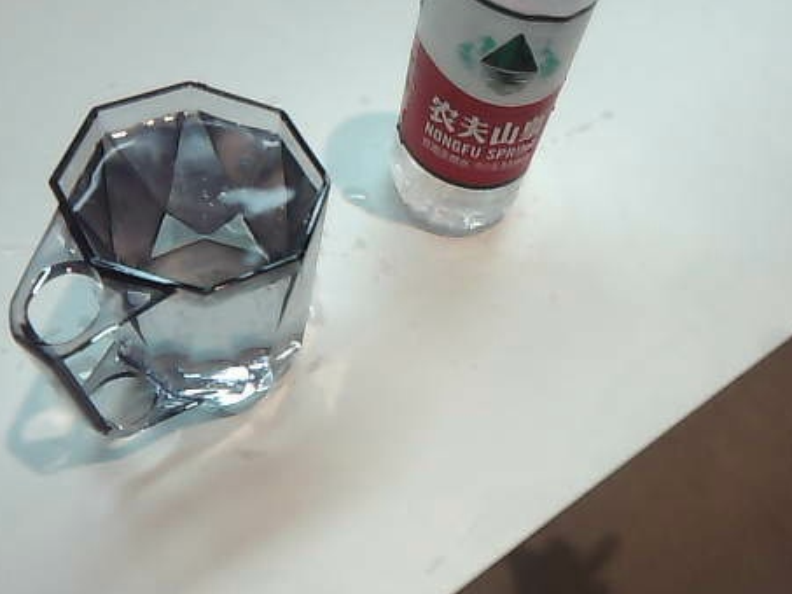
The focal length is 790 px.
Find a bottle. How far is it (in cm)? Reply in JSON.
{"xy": [502, 16], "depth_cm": 28.4}
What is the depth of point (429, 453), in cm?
32.9
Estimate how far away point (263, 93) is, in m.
0.400
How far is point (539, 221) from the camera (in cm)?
40.0
